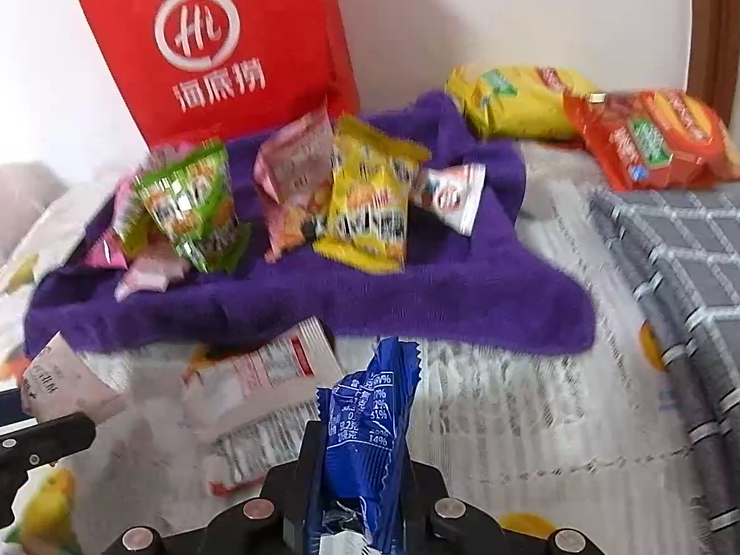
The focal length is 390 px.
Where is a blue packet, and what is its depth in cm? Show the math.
Pixel: (365, 415)
Endpoints: (327, 437), (406, 447)
Size in pixels = √((406 - 327)² + (447 - 437)²) = 80 px
True size ≈ 1.9 cm
Distance from the camera = focal length · true size / size in pixels = 390 · 1.9 / 80 = 9.3 cm
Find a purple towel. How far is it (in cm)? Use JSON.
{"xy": [479, 288], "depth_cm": 16.8}
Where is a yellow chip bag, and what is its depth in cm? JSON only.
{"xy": [514, 101], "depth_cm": 28.0}
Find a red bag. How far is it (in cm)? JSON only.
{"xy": [216, 23], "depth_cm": 24.9}
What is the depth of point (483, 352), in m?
0.183
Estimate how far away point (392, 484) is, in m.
0.083
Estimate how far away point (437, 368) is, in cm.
18.2
